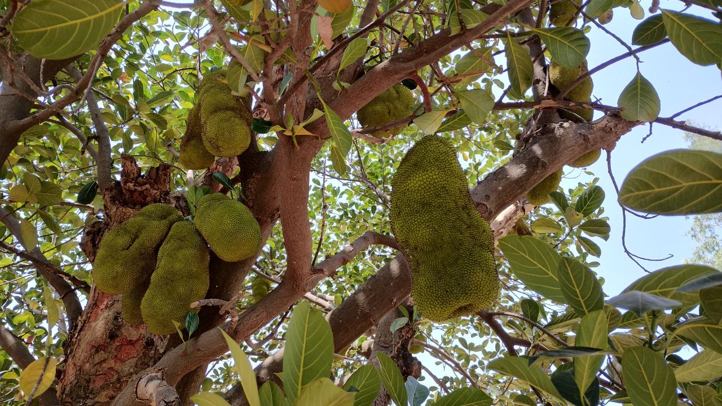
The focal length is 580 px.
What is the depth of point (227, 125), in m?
1.660
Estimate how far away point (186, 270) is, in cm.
161.8
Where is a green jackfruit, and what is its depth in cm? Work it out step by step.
Location: (443, 233)
Endpoints: (419, 141), (463, 314)
Size in pixels = sqrt((463 - 419)^2 + (314 - 141)^2) = 179 px
Physical size ≈ 37.0 cm
Distance from the camera = focal length * physical size / size in pixels = 580 * 37.0 / 179 = 119.9 cm
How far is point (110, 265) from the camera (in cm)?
161.7
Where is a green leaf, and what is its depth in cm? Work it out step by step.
Location: (306, 349)
Endpoints: (291, 404), (312, 308)
Size in pixels = sqrt((312 - 291)^2 + (404 - 308)^2) = 98 px
Physical size ≈ 13.3 cm
Distance from the camera = focal length * physical size / size in pixels = 580 * 13.3 / 98 = 78.7 cm
